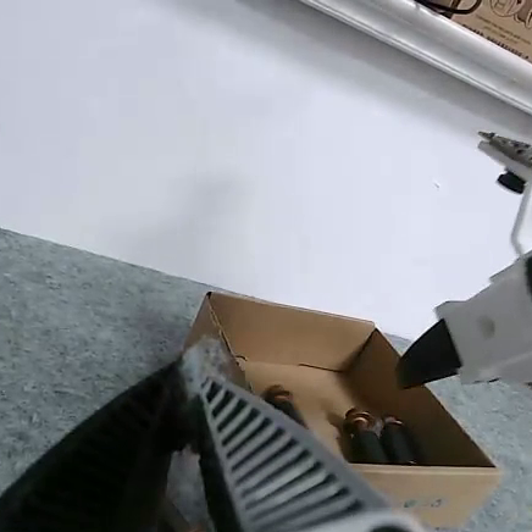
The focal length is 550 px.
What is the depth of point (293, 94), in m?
0.430
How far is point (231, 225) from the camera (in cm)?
47.7
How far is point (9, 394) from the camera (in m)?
0.288
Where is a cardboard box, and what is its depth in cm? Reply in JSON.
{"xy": [333, 360], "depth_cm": 44.5}
